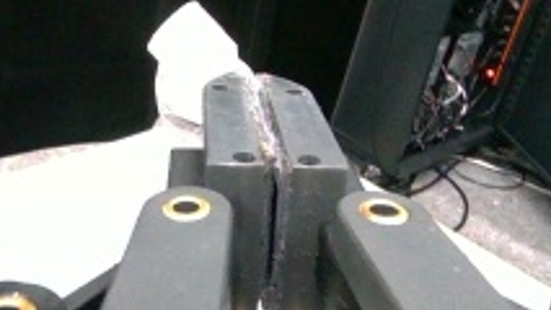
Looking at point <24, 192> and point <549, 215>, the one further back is point <549, 215>.
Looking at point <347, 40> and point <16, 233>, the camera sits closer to point <16, 233>.
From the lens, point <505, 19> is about 6 feet away.
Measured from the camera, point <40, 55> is 4 feet away.
